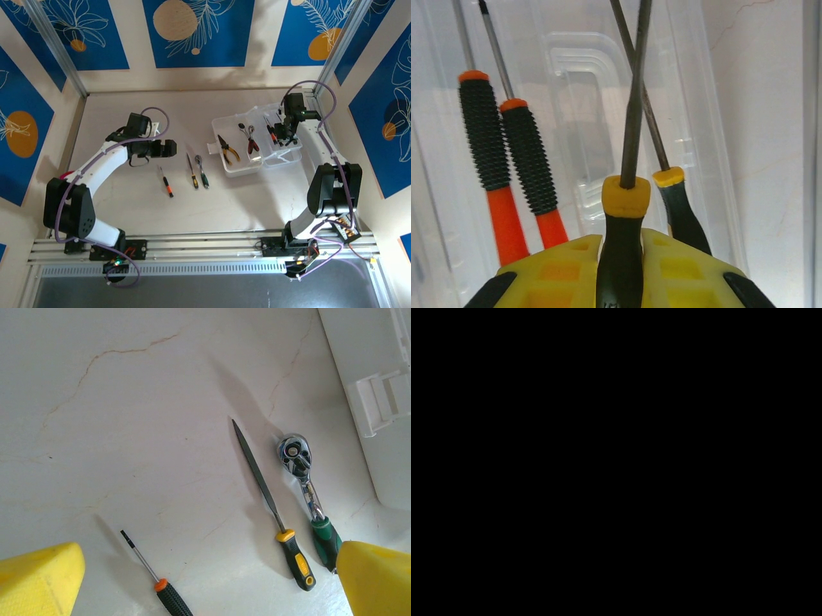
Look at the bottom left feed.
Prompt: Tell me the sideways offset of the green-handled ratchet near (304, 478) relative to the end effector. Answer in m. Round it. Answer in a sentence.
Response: Compared with the fingertips, the green-handled ratchet near (304, 478) sits off to the side by 0.09 m right.

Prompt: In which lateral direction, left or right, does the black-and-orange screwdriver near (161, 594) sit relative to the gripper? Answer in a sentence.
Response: With respect to the fingers, the black-and-orange screwdriver near (161, 594) is located on the left.

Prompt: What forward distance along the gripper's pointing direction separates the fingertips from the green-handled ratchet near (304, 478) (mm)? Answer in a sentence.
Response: Depth-wise, along the approach, the green-handled ratchet near (304, 478) lies in front of the fingers by 134 mm.

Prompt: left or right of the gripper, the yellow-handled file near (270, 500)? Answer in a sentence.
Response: The yellow-handled file near (270, 500) lies to the gripper's right.

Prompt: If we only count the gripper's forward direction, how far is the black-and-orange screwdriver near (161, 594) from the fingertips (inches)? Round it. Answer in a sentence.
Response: The approach depth from the fingertips to the black-and-orange screwdriver near (161, 594) is about 2 in.

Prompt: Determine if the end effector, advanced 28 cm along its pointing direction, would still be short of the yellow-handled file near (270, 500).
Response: No

